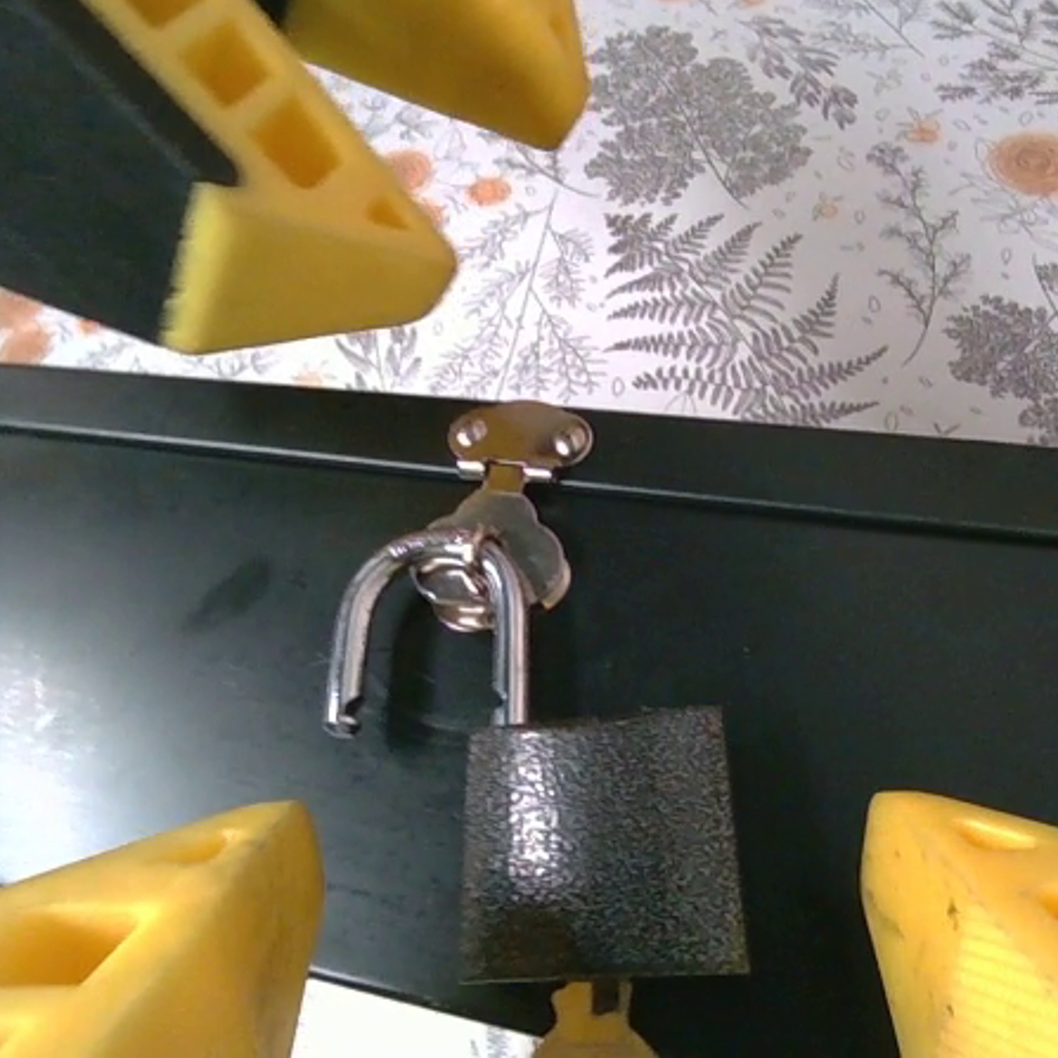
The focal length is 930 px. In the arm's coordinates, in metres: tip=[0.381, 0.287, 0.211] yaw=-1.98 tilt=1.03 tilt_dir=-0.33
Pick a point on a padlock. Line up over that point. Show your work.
Padlock: at (597, 846)
Going straight down, the gripper lands at: (594, 847)
Error right in the image ≈ 0.000 m
Error up in the image ≈ 0.000 m
Image right, in the arm's axes = (cos(yaw), sin(yaw)) = (cos(-1.98), sin(-1.98)) = (-0.398, -0.917)
Image up, in the arm's axes = (-sin(yaw), cos(yaw)) = (0.917, -0.398)
Move = error right × image right + error up × image up = 0.000 × (-0.398, -0.917) + 0.000 × (0.917, -0.398) = (0.000, 0.000) m
Goal = tip + move = (0.381, 0.287) + (0.000, 0.000) = (0.381, 0.287) m
Distance to move = √(0.000² + 0.000²) = 0.000 m
Lined up before the move (within 0.02 m)? 0.000 < 0.02, so yes
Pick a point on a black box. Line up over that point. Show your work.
Black box: at (74, 704)
Going straight down, the gripper lands at: (594, 847)
Error right in the image ≈ -0.078 m
Error up in the image ≈ 0.027 m
Image right, in the arm's axes = (cos(yaw), sin(yaw)) = (cos(-1.98), sin(-1.98)) = (-0.398, -0.917)
Image up, in the arm's axes = (-sin(yaw), cos(yaw)) = (0.917, -0.398)
Move = error right × image right + error up × image up = -0.078 × (-0.398, -0.917) + 0.027 × (0.917, -0.398) = (0.056, 0.061) m
Goal = tip + move = (0.381, 0.287) + (0.056, 0.061) = (0.437, 0.348) m
Distance to move = √(0.056² + 0.061²) = 0.083 m
Lined up before the move (within 0.02 m)? 0.083 ≥ 0.02, so no
